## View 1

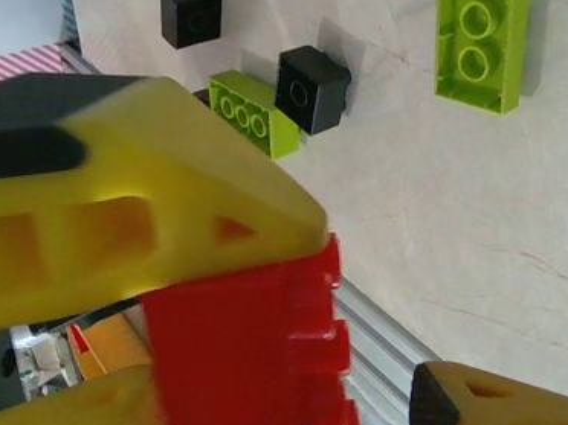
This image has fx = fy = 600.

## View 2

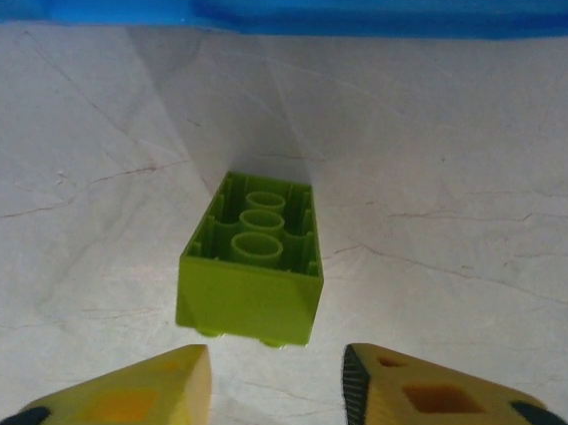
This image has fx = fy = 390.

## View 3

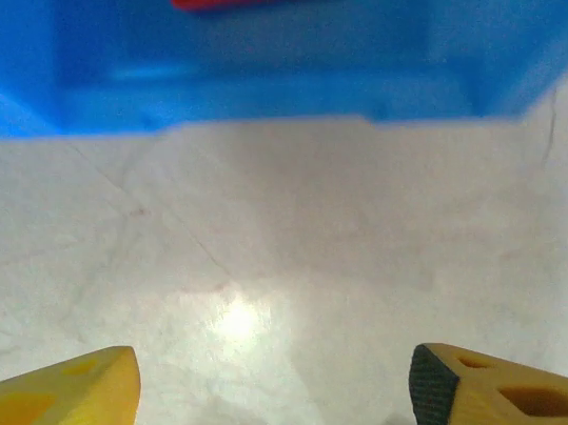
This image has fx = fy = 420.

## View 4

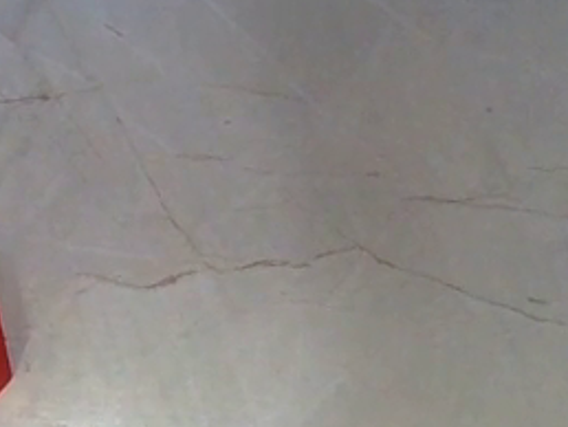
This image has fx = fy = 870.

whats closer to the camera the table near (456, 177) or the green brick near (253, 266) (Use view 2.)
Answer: green brick
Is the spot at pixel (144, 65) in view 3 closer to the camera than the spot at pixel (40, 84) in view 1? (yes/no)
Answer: No
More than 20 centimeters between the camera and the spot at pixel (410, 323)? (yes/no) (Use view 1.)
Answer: Yes
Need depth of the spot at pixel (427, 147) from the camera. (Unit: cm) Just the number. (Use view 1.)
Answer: 26.7
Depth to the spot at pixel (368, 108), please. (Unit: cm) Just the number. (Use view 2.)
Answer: 13.2
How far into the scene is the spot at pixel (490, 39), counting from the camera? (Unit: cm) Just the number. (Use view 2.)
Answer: 12.0
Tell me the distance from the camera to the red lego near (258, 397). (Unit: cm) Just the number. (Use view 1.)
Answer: 8.3
